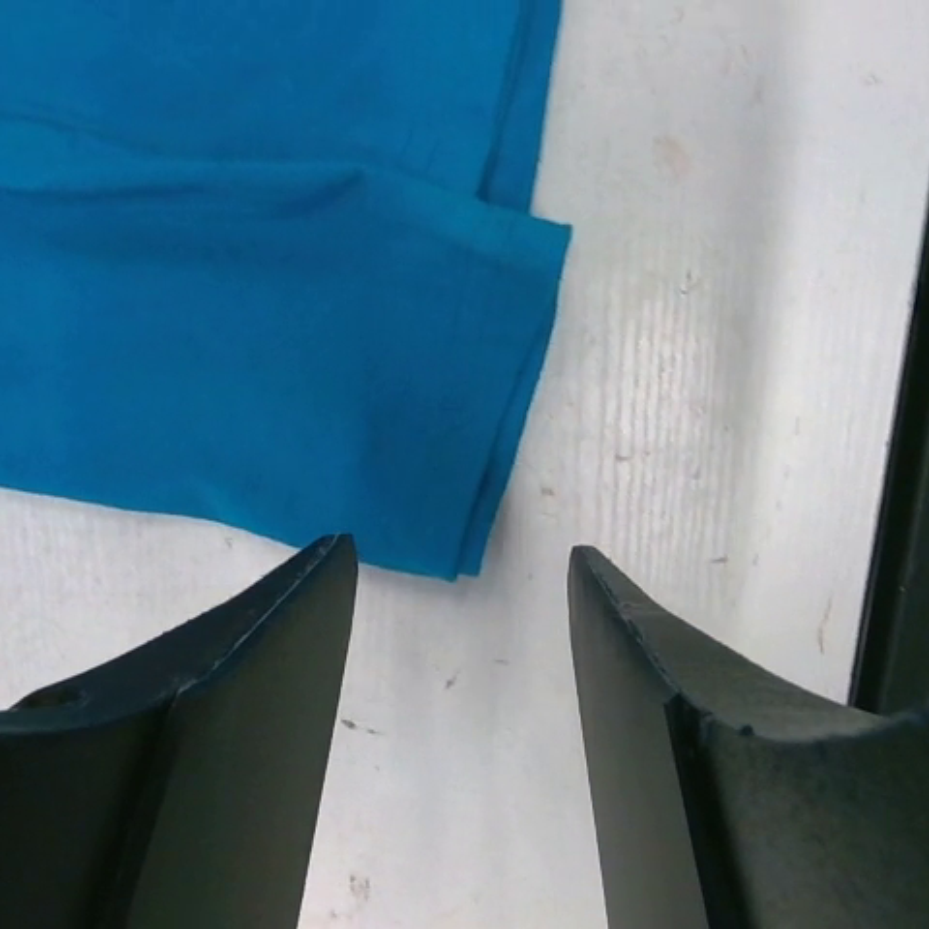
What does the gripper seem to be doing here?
It seems to be handling or folding a piece of cloth.
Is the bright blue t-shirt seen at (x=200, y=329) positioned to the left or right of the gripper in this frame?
Measured against the claw, the bright blue t-shirt seen at (x=200, y=329) lies left.
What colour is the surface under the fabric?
White, with small dark marks
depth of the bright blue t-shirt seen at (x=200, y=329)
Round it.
The bright blue t-shirt seen at (x=200, y=329) is at a depth of 19 centimetres.
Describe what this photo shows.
A piece of blue fabric, partly folded over, lies on a white, slightly marked surface. Two dark gripper fingers reach in from the bottom of the view, and a black edge runs along the right side.
